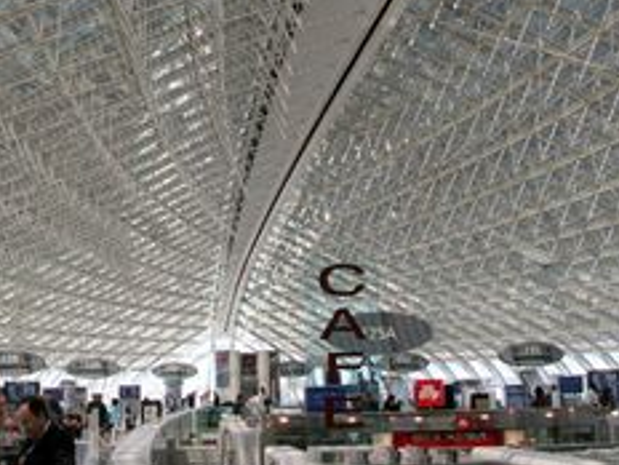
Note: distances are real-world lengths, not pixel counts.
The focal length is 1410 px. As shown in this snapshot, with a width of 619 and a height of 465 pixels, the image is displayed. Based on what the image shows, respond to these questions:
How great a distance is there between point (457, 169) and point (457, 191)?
3313 millimetres

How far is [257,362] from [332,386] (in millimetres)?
19675

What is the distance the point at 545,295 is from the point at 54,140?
3629 cm

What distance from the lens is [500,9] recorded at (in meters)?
39.6

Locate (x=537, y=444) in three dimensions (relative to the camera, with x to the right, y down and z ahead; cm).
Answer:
(273, 253, 1715)

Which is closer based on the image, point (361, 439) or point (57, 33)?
point (361, 439)

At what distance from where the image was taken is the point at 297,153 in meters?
43.5

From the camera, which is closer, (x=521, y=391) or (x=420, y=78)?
(x=420, y=78)

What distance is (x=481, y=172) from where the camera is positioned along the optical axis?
57.0 meters

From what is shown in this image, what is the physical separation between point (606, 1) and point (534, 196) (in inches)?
806

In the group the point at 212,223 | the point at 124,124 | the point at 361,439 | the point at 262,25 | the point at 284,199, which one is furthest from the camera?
the point at 212,223

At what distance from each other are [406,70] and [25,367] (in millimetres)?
15945

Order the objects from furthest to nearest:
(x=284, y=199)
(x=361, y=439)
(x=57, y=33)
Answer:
(x=284, y=199) → (x=57, y=33) → (x=361, y=439)

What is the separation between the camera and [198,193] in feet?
207

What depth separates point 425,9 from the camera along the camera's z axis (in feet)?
130

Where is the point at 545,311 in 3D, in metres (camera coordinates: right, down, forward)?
(12.91, 4.28, 77.98)

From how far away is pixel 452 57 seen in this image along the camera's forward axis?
45.0 meters

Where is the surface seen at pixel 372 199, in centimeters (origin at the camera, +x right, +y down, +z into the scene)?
(294, -158, 6652)

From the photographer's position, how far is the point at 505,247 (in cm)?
6626

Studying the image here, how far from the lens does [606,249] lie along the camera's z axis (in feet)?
202

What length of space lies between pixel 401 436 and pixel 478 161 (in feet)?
125

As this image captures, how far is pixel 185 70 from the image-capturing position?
4100 centimetres
